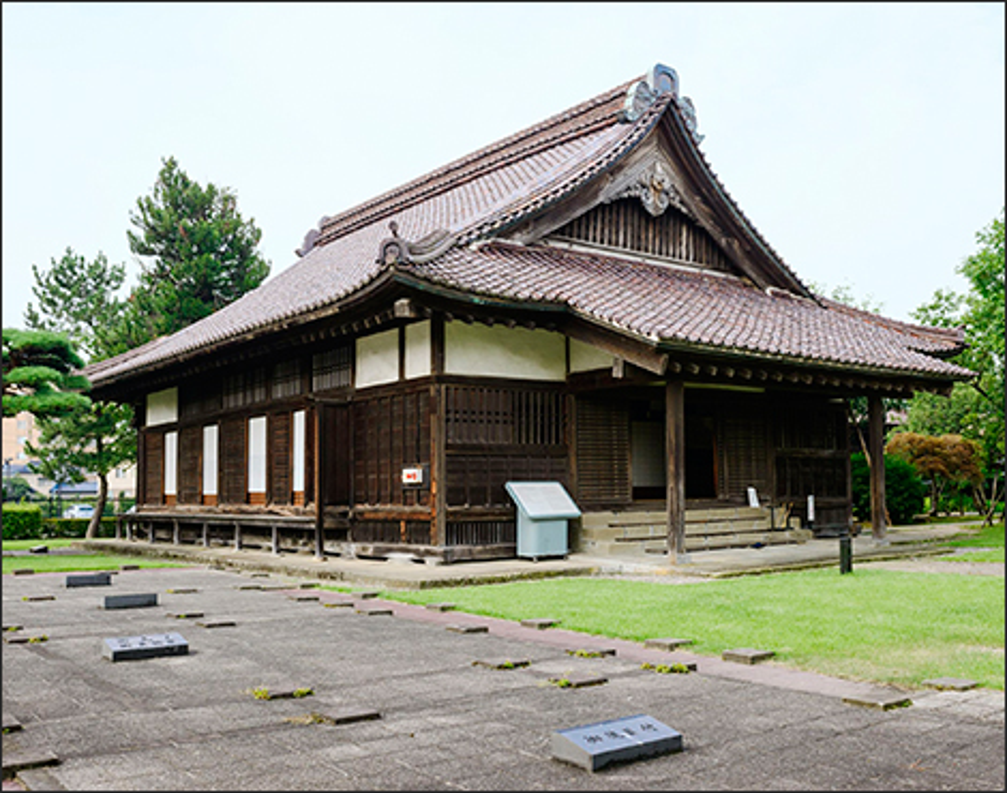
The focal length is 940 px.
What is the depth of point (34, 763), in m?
3.957
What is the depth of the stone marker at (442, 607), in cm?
926.6
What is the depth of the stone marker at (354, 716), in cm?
473.0
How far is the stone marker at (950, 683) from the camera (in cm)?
471.5
